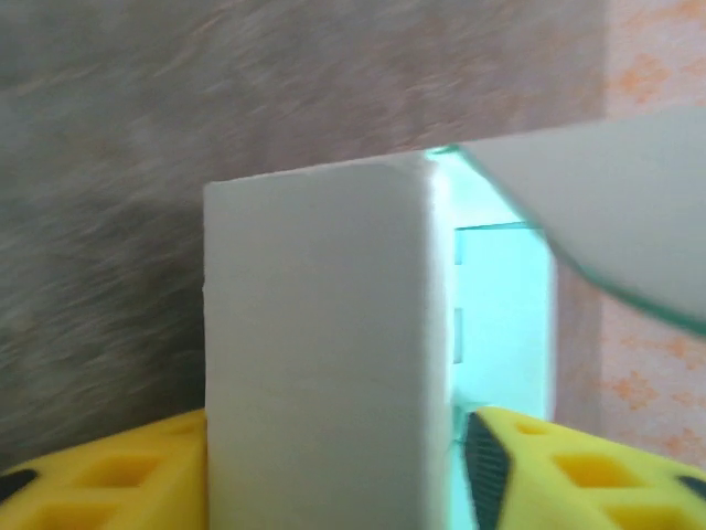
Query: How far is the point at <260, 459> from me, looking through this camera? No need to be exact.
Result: Approximately 70 mm
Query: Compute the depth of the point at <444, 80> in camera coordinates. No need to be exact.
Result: Approximately 189 mm
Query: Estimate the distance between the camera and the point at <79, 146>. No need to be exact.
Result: Approximately 78 mm
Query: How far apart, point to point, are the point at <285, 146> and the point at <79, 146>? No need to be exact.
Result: Approximately 52 mm
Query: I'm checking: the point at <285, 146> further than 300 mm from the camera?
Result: No
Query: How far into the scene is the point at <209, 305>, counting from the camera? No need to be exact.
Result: Approximately 72 mm
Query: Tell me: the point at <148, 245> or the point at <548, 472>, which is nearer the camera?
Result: The point at <548, 472>
